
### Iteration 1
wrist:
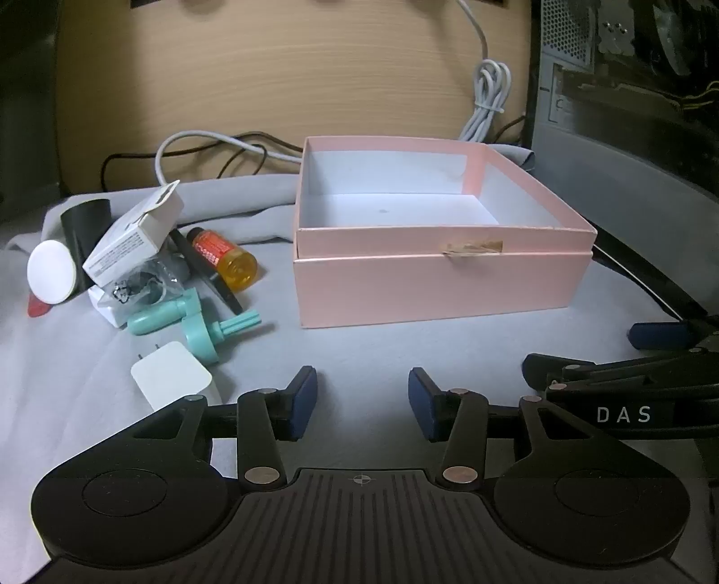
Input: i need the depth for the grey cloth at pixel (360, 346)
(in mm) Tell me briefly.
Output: 194 mm or so.
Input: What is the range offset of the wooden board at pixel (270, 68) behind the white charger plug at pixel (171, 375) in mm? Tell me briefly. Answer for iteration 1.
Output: By about 178 mm.
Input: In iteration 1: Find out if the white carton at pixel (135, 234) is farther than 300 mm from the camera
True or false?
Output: false

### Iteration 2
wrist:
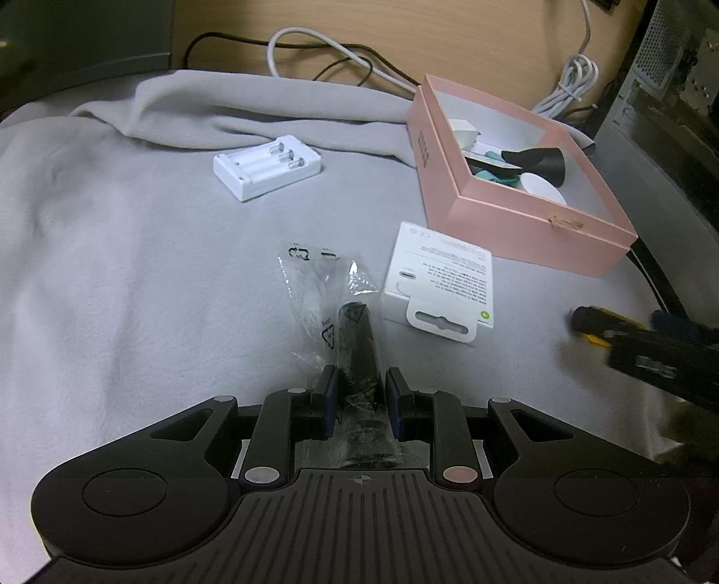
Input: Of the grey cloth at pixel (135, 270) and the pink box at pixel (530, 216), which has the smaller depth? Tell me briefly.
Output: The grey cloth is in front.
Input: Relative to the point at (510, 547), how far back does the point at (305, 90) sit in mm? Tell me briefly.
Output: The gap is 241 mm.
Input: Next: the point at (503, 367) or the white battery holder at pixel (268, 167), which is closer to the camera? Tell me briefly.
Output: The point at (503, 367) sits closer.
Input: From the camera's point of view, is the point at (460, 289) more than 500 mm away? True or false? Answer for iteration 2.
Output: false
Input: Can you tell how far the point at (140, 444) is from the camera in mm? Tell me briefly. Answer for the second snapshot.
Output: The point at (140, 444) sits about 62 mm away.
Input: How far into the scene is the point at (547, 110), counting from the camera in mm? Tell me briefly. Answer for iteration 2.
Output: It's 383 mm away.
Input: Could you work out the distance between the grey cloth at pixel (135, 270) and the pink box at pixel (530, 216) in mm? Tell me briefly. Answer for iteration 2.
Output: I get 273 mm.
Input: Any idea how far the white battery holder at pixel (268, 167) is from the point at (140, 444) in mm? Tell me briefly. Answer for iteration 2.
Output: Somewhere around 220 mm.
